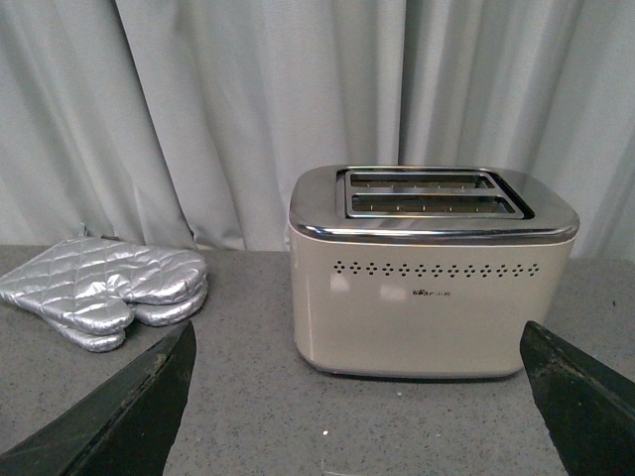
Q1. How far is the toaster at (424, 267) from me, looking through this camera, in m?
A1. approximately 0.321 m

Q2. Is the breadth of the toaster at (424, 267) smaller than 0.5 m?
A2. yes

